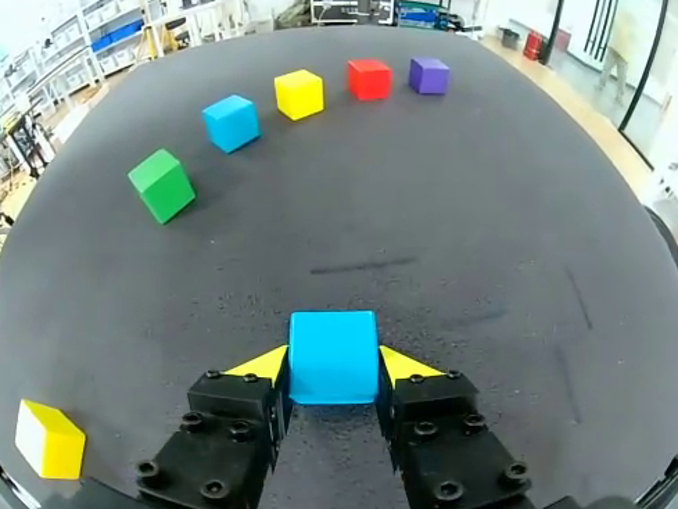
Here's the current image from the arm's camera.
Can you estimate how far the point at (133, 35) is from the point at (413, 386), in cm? 463.2 centimetres
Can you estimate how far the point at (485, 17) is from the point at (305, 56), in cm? 478.7 centimetres
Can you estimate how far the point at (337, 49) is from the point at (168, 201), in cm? 31.6 centimetres
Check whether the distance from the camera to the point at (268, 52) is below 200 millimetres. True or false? False
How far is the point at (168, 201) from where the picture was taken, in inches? 6.1 inches
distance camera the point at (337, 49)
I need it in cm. 32.6 centimetres
